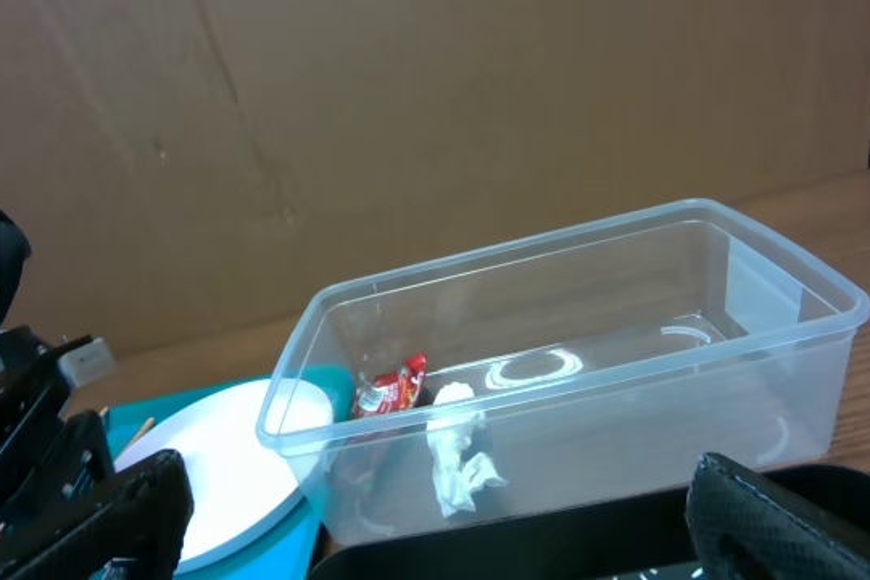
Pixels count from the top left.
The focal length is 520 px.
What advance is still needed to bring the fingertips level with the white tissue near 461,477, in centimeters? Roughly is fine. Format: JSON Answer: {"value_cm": 15}
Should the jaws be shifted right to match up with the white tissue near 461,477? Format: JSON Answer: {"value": true}
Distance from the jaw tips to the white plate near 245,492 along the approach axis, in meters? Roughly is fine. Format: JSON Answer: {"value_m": 0.20}
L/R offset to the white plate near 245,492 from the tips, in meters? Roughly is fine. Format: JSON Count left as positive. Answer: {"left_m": 0.14}
